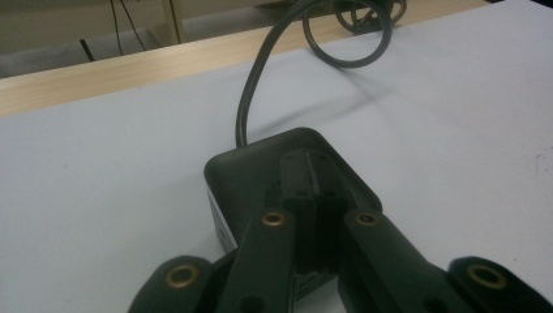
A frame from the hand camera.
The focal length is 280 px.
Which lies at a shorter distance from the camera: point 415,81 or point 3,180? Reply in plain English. Pretty sure it's point 3,180.
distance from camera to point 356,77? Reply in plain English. It's 0.275 m away.
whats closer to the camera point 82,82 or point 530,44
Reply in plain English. That's point 82,82.
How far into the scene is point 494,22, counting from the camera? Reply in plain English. I'd say 0.385 m.
